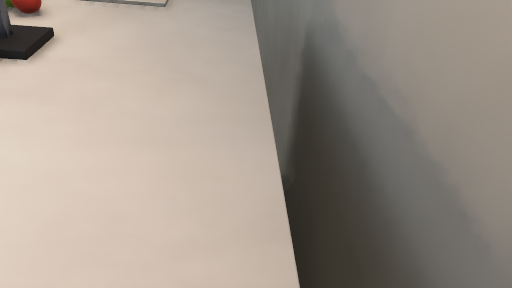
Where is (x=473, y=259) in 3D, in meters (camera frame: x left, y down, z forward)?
(-0.176, 0.094, 0.318)

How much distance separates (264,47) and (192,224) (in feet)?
5.852

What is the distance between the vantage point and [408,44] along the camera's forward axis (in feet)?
1.464

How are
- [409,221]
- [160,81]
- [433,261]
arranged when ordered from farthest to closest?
1. [160,81]
2. [409,221]
3. [433,261]

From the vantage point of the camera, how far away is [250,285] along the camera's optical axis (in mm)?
263

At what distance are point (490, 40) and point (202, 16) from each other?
0.567 meters

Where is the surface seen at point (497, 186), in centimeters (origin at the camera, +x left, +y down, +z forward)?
(-18.1, 3.2, 29.4)

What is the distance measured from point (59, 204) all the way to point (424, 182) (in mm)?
338

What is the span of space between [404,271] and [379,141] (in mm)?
166

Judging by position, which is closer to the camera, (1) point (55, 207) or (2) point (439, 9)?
(1) point (55, 207)

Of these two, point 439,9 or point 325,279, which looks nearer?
point 439,9

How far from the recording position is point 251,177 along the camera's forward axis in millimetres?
360

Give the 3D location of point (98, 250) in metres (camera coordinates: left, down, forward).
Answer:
(0.111, 0.075, 0.276)

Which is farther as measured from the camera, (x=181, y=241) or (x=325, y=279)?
(x=325, y=279)

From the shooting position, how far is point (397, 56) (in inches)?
18.62

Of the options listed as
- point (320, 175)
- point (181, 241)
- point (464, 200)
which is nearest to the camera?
point (181, 241)

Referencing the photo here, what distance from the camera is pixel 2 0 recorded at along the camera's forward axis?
53.1cm

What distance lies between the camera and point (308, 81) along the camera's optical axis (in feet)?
3.119

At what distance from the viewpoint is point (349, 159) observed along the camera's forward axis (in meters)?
0.628

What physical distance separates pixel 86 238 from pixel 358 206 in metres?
0.404

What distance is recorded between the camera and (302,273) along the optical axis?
92.0cm

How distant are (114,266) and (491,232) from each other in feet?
0.911

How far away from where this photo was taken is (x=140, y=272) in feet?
0.865
